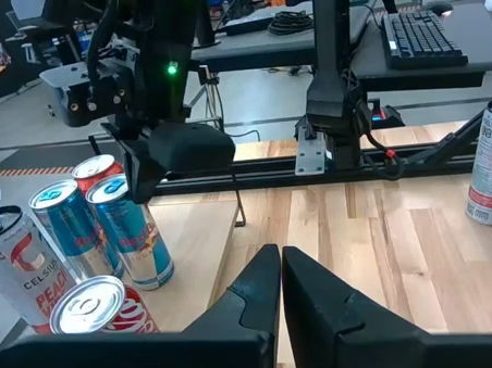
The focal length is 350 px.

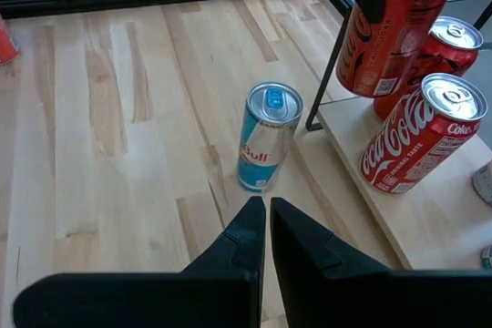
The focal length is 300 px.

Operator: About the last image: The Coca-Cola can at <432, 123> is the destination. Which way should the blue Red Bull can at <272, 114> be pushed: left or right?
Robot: Right.
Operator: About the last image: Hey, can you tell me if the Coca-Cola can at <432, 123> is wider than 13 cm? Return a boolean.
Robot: False
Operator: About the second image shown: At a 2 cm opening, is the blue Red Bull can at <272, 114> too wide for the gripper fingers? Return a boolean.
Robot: True
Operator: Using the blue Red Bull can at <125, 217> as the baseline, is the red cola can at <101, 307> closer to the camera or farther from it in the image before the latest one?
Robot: Closer.
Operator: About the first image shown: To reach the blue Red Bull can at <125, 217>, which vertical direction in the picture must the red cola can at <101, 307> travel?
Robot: Up.
